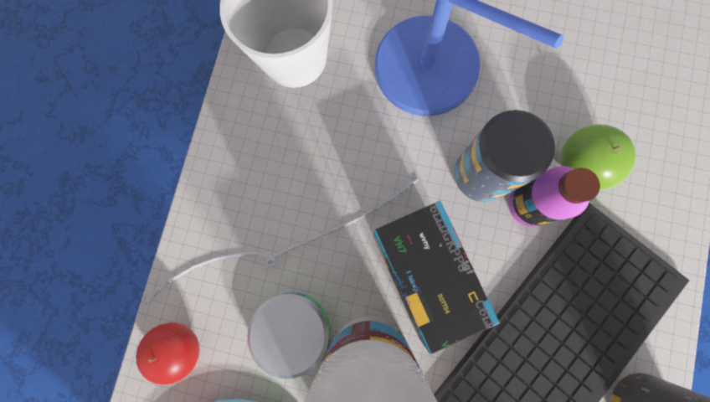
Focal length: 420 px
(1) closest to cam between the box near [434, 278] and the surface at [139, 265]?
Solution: The box near [434, 278].
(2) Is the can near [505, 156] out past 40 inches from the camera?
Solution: No.
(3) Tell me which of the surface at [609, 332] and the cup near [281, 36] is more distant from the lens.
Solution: The surface at [609, 332].
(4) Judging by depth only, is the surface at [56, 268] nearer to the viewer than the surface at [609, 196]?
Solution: No.
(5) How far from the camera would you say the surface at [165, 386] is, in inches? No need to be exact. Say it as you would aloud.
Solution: Eighteen inches.
